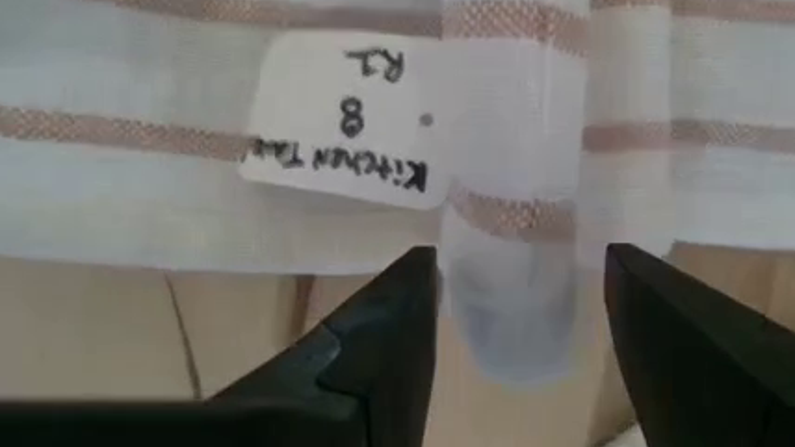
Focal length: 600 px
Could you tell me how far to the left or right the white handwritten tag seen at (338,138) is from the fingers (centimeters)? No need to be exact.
4cm left, more or less.

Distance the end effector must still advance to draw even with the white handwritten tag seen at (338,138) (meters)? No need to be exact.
Roughly 0.03m.

